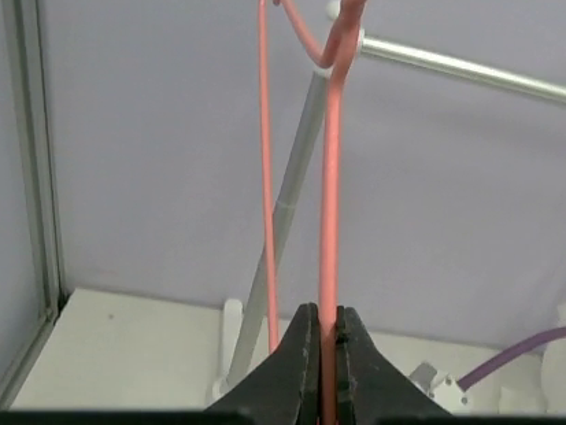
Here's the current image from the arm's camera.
### For this image, is the point at (x=510, y=32) less than 50 centimeters away from the camera? (Y/N)
N.

### Determine the distance from the point at (x=510, y=32) to the point at (x=222, y=363). Tell me briefly.
I'd say 57.7 centimeters.

### Tell me how far into the scene the point at (x=170, y=136) sits, measured from the camera. Tell me briefly.
Depth: 71.7 centimeters.

### The point at (x=468, y=177): more than 30 centimeters from the lens or not? (Y/N)
Y.

### Kindly provide the distance between the point at (x=468, y=177) and the point at (x=454, y=163). Tell me briefly.
About 3.1 centimeters.

